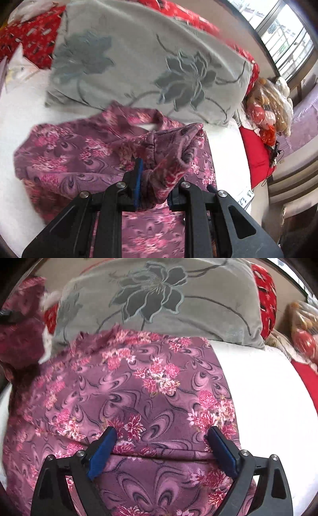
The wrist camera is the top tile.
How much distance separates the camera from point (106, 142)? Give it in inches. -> 9.0 in.
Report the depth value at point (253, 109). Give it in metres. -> 0.643 m.
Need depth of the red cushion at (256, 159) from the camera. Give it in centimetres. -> 57.7 cm.
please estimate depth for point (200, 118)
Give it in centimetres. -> 36.6 cm.
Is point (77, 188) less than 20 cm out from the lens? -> Yes.
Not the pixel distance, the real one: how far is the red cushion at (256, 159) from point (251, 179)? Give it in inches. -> 7.7 in.
